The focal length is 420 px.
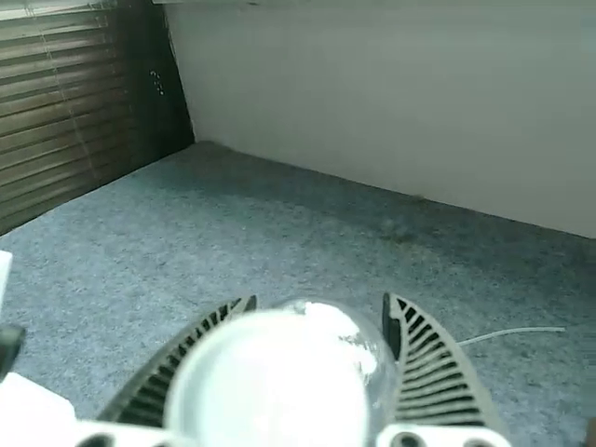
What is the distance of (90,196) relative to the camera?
2.175ft

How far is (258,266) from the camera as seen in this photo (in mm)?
469

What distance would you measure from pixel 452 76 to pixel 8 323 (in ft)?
1.75

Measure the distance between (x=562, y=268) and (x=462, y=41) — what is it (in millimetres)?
248

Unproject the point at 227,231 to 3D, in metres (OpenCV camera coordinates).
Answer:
(-0.104, 0.010, 0.538)

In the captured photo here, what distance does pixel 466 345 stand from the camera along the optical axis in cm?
35.1

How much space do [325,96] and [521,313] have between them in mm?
361

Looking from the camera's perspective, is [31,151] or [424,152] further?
[31,151]

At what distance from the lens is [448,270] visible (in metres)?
0.43

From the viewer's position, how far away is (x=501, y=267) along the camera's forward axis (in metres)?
0.42

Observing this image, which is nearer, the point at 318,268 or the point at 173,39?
the point at 318,268

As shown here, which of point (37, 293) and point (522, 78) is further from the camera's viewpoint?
point (37, 293)

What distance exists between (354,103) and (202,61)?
29.7cm

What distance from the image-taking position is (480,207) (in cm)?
50.9

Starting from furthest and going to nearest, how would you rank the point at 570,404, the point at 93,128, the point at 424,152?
the point at 93,128, the point at 424,152, the point at 570,404

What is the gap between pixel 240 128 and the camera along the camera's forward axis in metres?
0.72

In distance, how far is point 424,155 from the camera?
0.52 meters

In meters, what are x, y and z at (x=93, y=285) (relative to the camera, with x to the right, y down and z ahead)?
(-0.243, 0.069, 0.475)

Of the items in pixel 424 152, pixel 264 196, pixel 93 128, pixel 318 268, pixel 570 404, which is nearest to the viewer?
pixel 570 404

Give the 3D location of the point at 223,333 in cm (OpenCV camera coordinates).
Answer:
(-1.8, 2.3, 8.8)

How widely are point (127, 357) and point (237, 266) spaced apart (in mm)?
143

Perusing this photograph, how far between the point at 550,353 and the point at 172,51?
27.72 inches

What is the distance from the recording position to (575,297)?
1.254ft
